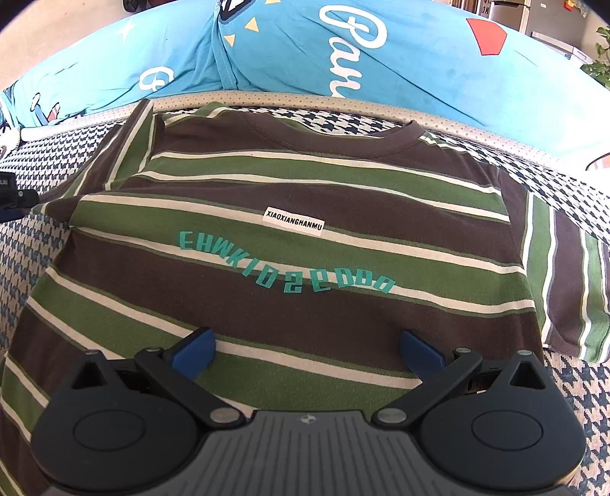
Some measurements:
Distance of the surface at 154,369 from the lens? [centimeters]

7.1 cm.

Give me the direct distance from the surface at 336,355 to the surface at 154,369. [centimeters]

9.4 cm.

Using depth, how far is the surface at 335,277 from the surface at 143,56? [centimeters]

44.8 cm.

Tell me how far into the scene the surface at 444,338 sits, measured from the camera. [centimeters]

14.4 cm.

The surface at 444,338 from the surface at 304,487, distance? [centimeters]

13.3 cm.

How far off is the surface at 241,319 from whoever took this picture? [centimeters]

15.4 cm.

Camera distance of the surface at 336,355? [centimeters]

14.1 cm.

